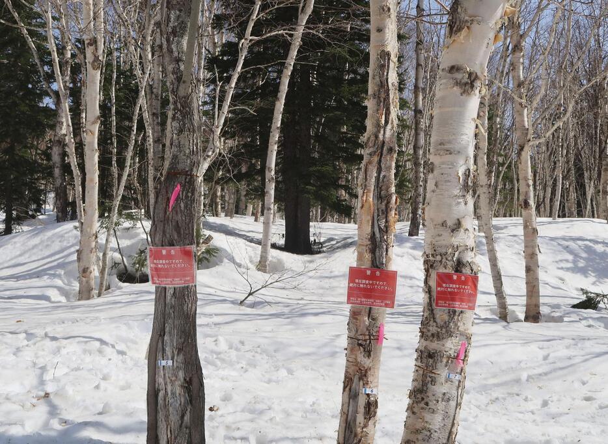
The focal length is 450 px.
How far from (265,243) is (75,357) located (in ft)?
18.9

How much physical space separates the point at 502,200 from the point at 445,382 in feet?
92.8

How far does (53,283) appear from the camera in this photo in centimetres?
950

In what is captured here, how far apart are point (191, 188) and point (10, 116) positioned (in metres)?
16.0

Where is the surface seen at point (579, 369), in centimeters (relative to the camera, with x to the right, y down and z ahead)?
(299, 160, 485)

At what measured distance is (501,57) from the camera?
969 centimetres

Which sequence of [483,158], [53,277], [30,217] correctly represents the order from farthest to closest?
[30,217] → [53,277] → [483,158]

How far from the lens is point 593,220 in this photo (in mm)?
15625

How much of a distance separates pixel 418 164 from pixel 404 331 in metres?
7.06

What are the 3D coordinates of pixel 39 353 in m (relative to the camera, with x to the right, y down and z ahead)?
(-2.73, 1.36, 4.60)

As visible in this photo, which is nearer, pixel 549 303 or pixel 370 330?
pixel 370 330

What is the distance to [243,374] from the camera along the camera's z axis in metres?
4.83

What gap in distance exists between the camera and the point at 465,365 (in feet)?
8.18

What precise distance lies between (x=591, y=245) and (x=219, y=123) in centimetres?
1135

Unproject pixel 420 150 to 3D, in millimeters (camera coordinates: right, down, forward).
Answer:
(3235, -1982, 12359)

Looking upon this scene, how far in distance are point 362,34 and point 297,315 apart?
8.05m

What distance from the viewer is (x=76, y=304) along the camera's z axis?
707 centimetres

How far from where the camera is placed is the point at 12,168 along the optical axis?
15.6 meters

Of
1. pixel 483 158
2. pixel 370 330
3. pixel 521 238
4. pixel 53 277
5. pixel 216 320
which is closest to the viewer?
pixel 370 330

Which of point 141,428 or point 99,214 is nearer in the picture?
point 141,428

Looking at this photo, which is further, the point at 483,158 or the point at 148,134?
the point at 148,134

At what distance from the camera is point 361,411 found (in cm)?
285

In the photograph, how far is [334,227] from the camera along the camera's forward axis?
16.7 meters
